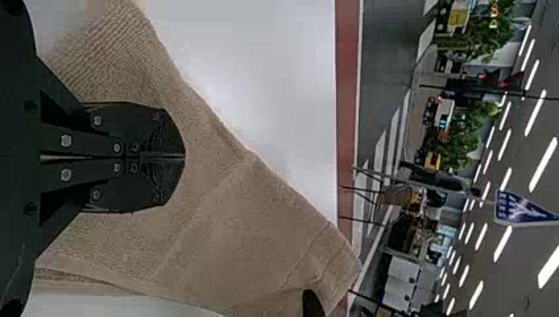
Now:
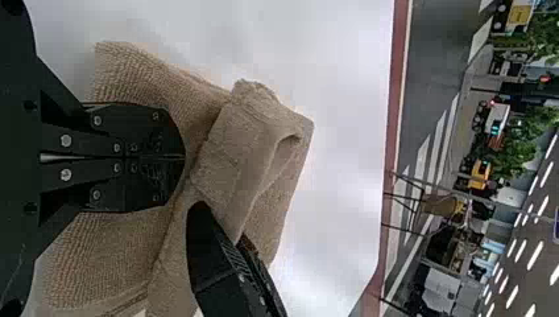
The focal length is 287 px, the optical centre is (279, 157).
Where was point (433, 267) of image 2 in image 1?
[394, 255]
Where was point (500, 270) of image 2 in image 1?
[453, 252]
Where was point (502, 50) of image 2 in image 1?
[445, 50]
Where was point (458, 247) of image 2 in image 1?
[416, 235]
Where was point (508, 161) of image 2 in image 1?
[455, 152]
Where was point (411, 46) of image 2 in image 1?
[364, 45]
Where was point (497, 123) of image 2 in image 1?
[444, 117]
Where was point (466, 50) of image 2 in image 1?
[413, 50]
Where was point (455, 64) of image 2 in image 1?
[405, 62]
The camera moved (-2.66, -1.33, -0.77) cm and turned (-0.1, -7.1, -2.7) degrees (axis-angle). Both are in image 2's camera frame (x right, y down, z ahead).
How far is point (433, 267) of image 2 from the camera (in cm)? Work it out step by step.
In image 1: (394, 255)
Lens distortion: small
With the camera's turn undone = (394, 255) rotated by (0.1, 7.1, 2.7) degrees = (432, 267)
Parallax in x = 432 - 433 = -1 px, too small to triangulate
Depth ≈ 775.3 cm
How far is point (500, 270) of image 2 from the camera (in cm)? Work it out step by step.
In image 1: (453, 252)
Lens distortion: small
With the camera's turn undone = (453, 252) rotated by (0.1, 7.1, 2.7) degrees = (500, 270)
Parallax in x = 500 - 500 = 0 px, too small to triangulate
Depth ≈ 854.2 cm
